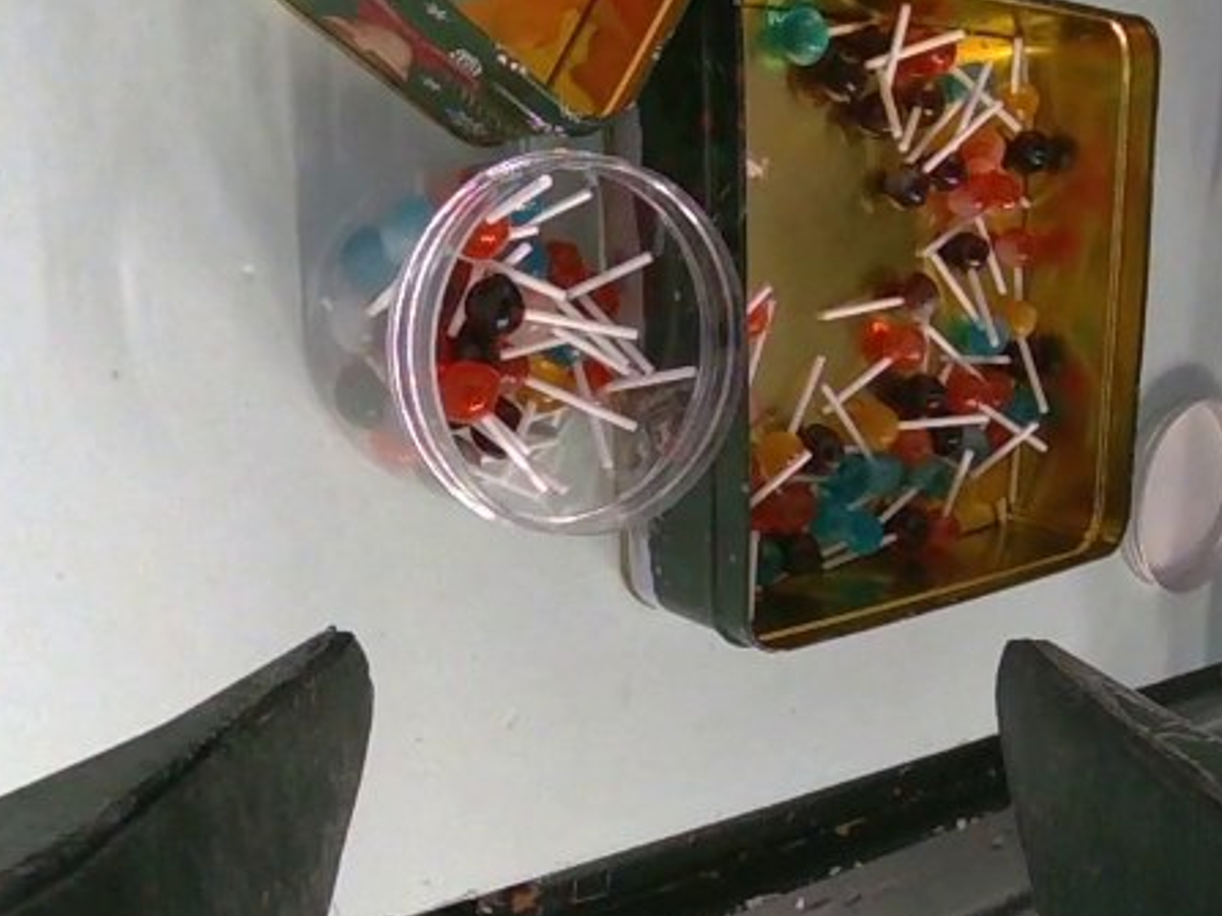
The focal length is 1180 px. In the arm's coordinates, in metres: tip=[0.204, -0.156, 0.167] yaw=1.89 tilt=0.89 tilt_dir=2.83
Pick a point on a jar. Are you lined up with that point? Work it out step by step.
Jar: pixel (586, 444)
Going straight down, the gripper lands at: (275, 486)
Offset right in the picture ≈ 0.083 m
Offset up in the picture ≈ 0.003 m
Picture right, in the arm's axes = (cos(yaw), sin(yaw)) = (cos(1.89), sin(1.89)) = (-0.314, 0.949)
Picture up, in the arm's axes = (-sin(yaw), cos(yaw)) = (-0.949, -0.314)
Move = offset right × picture right + offset up × picture up = 0.083 × (-0.314, 0.949) + 0.003 × (-0.949, -0.314) = (-0.029, 0.078) m
Goal = tip + move = (0.204, -0.156) + (-0.029, 0.078) = (0.175, -0.078) m
Length of the move = √((-0.029)² + 0.078²) = 0.083 m
Lined up (within 0.02 m)? 0.083 ≥ 0.02, so no
